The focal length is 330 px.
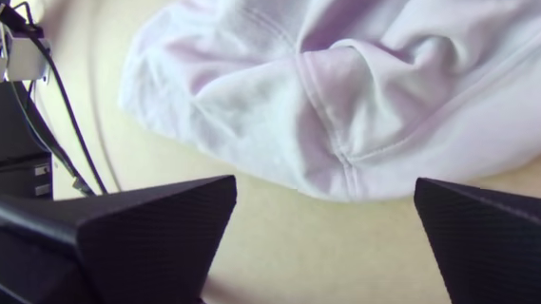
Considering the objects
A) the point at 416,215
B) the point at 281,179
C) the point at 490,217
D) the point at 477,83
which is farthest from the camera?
the point at 281,179

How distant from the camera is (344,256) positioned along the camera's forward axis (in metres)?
0.19

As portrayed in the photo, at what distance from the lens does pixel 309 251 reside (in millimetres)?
200

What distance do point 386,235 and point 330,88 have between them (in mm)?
93

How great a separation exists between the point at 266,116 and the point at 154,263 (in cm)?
10.7

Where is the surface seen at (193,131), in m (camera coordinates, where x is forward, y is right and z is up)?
(0.224, -0.054, 0.013)

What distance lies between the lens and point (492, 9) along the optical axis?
92 millimetres

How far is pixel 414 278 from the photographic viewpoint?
0.17 meters

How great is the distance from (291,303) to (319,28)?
0.611 feet

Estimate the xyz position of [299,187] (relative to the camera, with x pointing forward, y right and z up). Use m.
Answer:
(0.186, 0.016, -0.020)

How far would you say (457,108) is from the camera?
132 mm

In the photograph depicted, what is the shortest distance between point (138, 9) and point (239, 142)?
0.464ft

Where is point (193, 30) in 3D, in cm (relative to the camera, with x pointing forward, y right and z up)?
(19.5, -5.1, 7.5)

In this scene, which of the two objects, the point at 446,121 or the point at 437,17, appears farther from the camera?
the point at 446,121

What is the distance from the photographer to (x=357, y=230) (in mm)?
180

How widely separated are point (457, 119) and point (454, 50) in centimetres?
4.1

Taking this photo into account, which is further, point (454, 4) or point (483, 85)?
point (483, 85)

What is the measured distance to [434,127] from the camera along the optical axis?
13.9cm

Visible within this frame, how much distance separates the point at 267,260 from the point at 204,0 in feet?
0.58

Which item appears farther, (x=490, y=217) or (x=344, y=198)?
(x=344, y=198)

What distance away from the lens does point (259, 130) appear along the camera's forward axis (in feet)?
0.61

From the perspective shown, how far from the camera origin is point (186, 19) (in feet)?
0.66

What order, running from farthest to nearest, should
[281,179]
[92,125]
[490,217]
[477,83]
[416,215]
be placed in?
[92,125] → [281,179] → [416,215] → [477,83] → [490,217]
